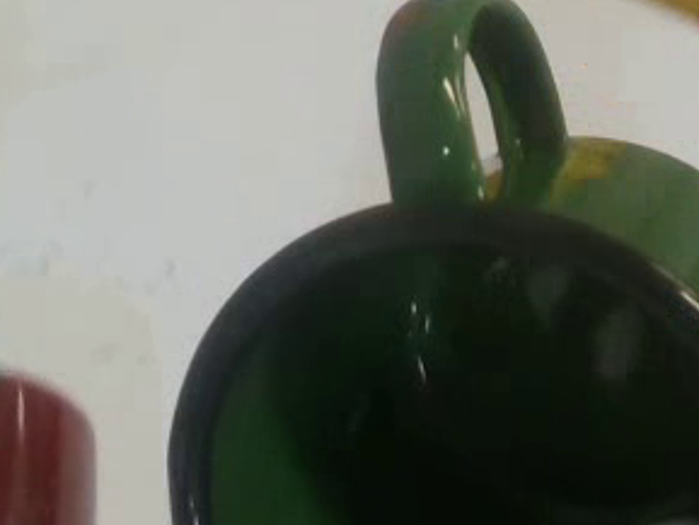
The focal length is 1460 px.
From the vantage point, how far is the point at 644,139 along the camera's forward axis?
2.050 ft

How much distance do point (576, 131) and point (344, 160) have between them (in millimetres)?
103

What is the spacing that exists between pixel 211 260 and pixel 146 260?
0.079 ft

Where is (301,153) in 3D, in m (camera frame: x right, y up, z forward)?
(-0.020, 0.044, 0.601)

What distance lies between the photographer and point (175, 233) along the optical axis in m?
0.575

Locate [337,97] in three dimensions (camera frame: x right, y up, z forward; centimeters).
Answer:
(-0.5, 6.9, 61.9)

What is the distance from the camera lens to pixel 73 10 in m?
0.626

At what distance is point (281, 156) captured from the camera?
600mm

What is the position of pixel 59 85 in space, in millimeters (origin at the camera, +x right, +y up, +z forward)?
(-115, 71, 606)

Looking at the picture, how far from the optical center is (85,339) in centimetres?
54.7

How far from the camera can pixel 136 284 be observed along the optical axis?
562mm

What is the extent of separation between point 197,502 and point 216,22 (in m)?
0.458

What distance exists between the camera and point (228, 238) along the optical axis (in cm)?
57.7

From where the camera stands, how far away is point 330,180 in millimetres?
596

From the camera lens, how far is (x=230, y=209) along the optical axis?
1.916ft
